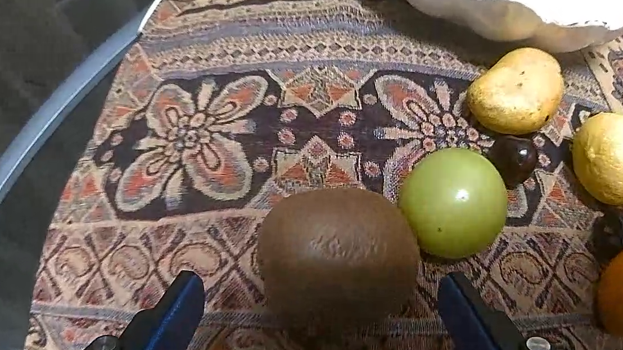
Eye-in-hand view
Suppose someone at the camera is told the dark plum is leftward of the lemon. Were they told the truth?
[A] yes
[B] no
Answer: A
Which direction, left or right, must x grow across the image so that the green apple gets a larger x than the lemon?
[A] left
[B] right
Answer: A
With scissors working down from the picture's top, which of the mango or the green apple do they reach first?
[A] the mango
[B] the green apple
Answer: A
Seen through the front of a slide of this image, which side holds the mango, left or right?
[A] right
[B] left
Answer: A
